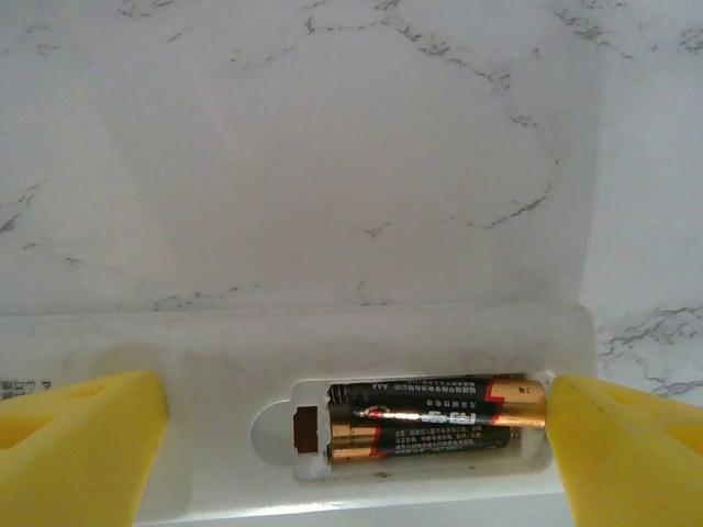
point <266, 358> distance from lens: 92mm
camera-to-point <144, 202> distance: 102mm
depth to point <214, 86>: 100mm
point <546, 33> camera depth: 108mm
